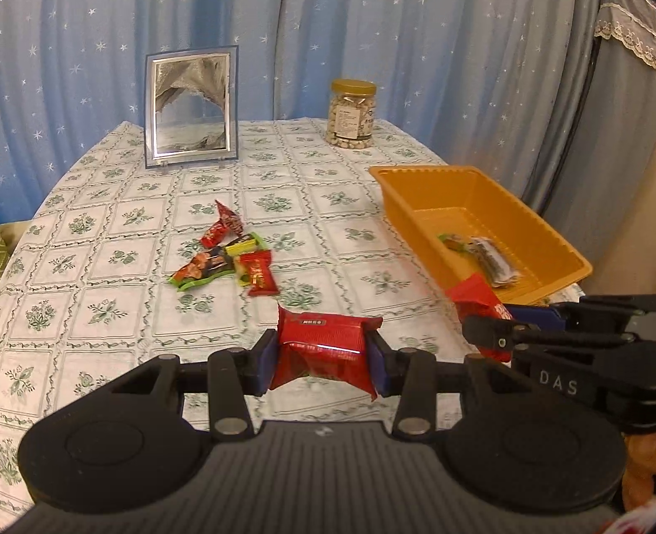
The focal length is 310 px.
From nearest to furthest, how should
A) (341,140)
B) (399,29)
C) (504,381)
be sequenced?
(504,381) < (341,140) < (399,29)

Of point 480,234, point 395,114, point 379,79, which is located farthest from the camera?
point 395,114

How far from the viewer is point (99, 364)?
0.712 ft

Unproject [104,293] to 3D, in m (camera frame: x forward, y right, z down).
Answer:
(0.277, -0.243, 0.031)

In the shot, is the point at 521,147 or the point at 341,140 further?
the point at 521,147

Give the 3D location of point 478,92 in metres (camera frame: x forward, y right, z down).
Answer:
(0.817, 0.490, -0.559)

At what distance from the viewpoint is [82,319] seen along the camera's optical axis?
0.810ft

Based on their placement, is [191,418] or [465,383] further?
[191,418]

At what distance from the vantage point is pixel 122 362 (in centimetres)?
22.5

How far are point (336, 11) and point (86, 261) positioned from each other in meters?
0.831

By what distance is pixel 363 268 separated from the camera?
0.349 meters

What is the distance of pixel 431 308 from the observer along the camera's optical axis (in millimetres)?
312

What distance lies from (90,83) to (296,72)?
57.9 cm

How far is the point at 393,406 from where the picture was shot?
230 millimetres

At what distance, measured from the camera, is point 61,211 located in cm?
36.8

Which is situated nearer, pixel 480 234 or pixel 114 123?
pixel 480 234

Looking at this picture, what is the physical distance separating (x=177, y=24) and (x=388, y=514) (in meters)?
0.901

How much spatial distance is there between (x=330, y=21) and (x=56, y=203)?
2.593 ft

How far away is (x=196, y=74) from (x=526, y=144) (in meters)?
1.241

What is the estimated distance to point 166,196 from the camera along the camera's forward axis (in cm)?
41.5

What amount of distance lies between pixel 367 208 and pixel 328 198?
0.059m

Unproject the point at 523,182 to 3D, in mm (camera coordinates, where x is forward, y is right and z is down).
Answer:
(1153, 864, -367)

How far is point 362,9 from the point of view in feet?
2.049
